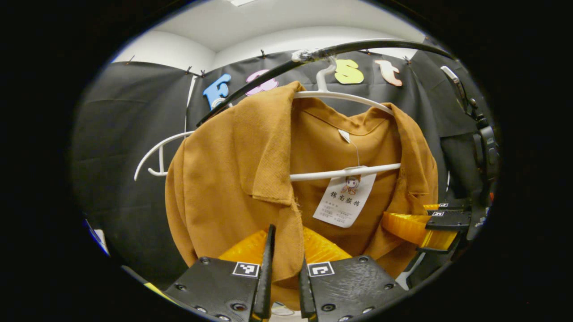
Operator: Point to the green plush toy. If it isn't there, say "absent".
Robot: absent
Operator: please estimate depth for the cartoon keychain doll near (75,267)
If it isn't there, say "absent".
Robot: absent
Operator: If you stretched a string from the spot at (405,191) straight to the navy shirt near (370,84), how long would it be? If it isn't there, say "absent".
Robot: absent
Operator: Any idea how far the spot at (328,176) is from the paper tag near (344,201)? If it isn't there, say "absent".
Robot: Approximately 3.8 centimeters
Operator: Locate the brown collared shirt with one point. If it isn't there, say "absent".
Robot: (224,179)
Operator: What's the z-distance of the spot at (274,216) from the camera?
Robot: Approximately 11.4 centimeters
